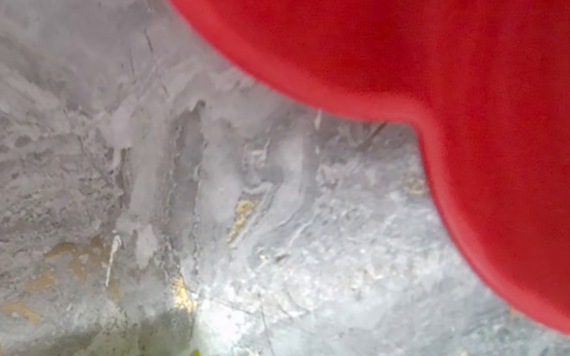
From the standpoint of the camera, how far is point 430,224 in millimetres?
143

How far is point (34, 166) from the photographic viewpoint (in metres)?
0.106

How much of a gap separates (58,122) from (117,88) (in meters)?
0.017

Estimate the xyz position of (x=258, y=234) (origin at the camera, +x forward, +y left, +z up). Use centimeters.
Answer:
(12.9, 0.8, -1.5)

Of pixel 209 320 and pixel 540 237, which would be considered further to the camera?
pixel 209 320

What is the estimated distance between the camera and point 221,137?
12.1cm

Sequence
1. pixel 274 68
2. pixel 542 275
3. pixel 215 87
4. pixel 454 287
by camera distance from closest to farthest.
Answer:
pixel 274 68 < pixel 542 275 < pixel 215 87 < pixel 454 287

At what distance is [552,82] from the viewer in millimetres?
117

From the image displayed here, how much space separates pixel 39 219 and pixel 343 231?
86mm

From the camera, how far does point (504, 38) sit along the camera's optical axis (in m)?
0.117

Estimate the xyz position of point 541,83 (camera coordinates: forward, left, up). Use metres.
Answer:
(0.115, -0.048, 0.016)

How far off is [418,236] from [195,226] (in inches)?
2.49

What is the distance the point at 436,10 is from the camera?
0.104 meters

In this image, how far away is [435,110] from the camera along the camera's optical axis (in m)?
0.080

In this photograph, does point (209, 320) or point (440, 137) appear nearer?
point (440, 137)

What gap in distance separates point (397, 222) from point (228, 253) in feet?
0.155

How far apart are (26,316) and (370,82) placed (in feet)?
0.344

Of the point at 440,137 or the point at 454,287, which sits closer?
the point at 440,137

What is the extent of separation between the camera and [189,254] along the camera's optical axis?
0.406 ft

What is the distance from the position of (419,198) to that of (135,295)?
82 millimetres

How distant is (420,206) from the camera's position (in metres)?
0.141

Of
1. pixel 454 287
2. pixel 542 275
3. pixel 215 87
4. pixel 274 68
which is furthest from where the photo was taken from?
pixel 454 287

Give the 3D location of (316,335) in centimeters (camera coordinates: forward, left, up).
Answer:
(14.1, -0.9, -4.5)
